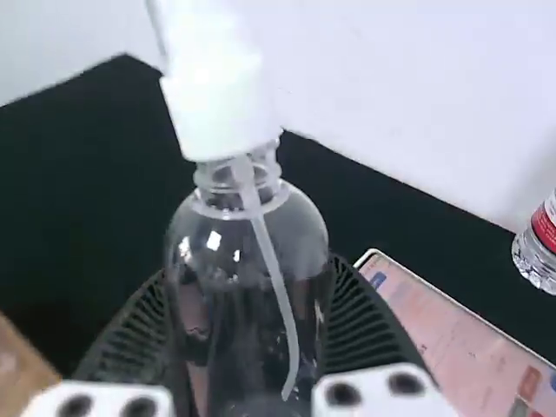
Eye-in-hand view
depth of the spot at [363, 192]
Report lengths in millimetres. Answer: Roughly 361 mm from the viewpoint.
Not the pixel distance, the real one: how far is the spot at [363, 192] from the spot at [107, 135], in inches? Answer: Straight line: 10.0 in.
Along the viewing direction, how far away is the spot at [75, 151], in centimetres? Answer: Roughly 36.9 cm.
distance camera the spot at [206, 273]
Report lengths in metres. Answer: I'd estimate 0.097 m.
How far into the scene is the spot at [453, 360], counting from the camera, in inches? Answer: Close to 10.0 in.
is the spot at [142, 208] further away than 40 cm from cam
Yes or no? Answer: no
